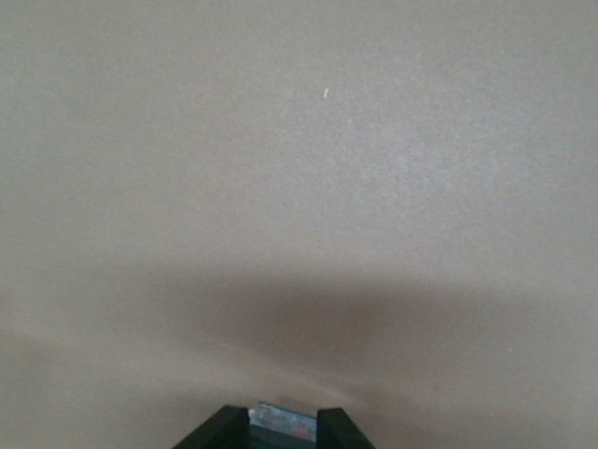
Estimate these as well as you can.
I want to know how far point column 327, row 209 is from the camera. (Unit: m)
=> I'd say 0.223 m.
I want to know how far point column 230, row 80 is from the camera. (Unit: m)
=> I'd say 0.227 m.
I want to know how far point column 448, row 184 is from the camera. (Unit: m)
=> I'd say 0.217 m.
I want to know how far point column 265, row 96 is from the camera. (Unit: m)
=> I'd say 0.225 m.
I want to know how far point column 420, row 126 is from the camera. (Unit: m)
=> I'd say 0.218 m.
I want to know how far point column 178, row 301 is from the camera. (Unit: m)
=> I'd say 0.230 m.
